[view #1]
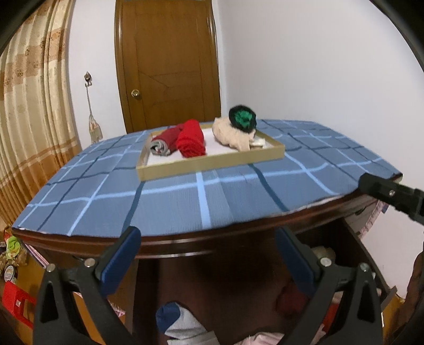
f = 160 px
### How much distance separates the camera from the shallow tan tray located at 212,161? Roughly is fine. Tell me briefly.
Depth: 30 cm.

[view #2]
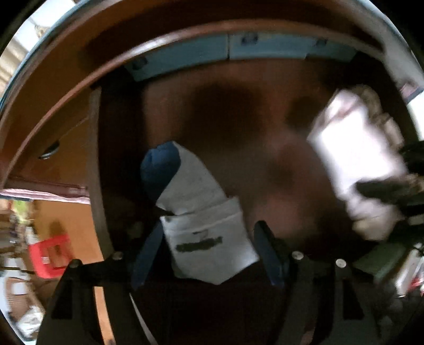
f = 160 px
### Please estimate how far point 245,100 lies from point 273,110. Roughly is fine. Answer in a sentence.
I'd say 3 cm.

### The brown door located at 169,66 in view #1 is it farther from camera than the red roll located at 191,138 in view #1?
Yes.

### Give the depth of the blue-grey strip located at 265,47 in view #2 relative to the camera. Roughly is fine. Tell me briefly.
15 cm.

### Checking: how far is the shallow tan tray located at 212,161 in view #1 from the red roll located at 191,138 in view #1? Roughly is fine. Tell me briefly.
Around 7 cm, point to point.

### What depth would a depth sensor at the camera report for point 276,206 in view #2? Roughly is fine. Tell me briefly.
Depth: 15 cm.

